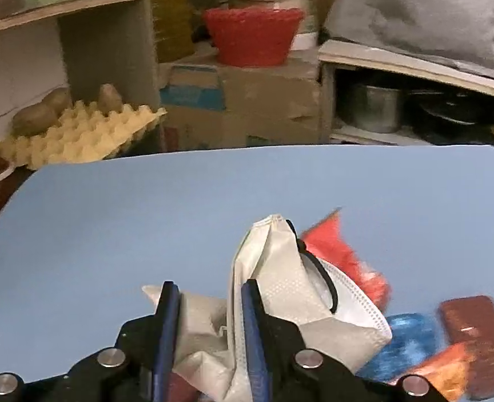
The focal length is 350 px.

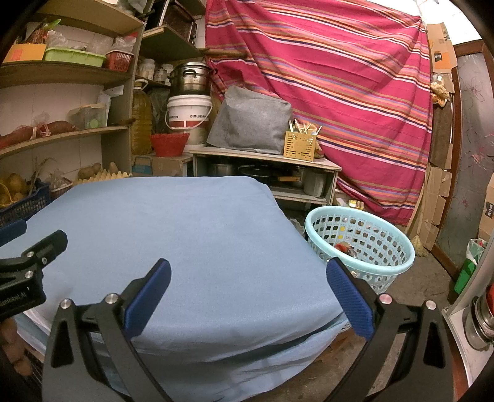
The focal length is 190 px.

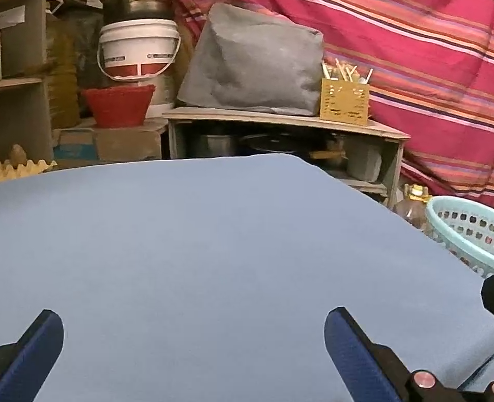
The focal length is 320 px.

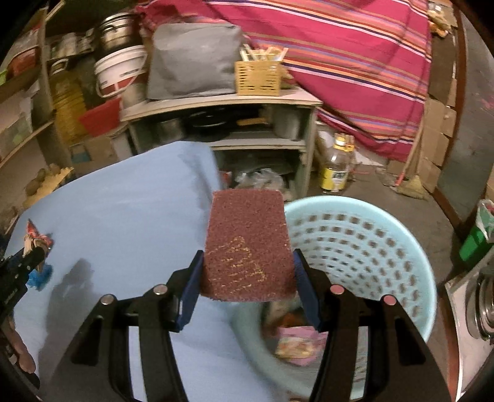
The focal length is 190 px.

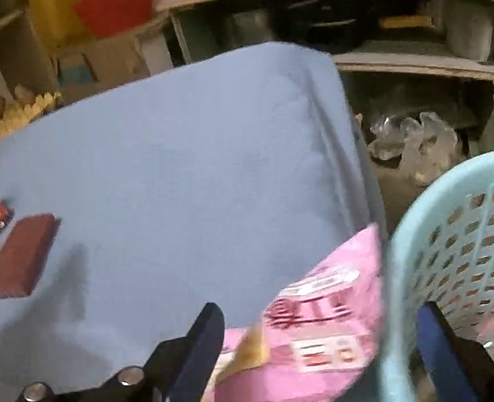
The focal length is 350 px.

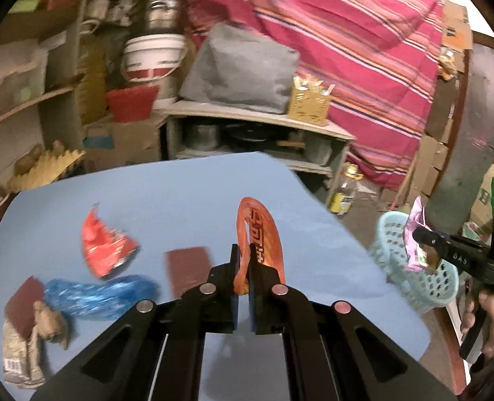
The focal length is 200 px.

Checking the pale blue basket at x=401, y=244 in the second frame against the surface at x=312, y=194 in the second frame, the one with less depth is the pale blue basket at x=401, y=244 in the second frame.
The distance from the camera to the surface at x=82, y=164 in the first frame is 0.422 metres.
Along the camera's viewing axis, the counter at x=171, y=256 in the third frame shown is 0.307 metres out.
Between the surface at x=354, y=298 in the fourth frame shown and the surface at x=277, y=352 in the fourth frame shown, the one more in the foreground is the surface at x=354, y=298 in the fourth frame shown.
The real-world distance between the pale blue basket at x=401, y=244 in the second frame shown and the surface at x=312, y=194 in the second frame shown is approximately 0.678 metres.
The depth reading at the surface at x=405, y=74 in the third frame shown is 1.156 metres.
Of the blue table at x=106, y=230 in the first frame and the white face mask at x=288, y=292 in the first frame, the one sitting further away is the blue table.
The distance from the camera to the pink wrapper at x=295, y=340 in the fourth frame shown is 0.227 metres.
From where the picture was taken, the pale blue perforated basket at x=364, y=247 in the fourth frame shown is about 0.256 metres away.
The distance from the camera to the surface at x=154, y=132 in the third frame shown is 0.809 metres.
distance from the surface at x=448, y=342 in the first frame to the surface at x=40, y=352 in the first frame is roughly 0.294 metres
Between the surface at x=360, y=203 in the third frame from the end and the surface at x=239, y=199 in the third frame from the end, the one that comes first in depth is the surface at x=239, y=199 in the third frame from the end.
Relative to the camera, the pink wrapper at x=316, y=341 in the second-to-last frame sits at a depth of 0.121 metres.
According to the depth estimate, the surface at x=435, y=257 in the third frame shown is 0.330 metres from the camera.
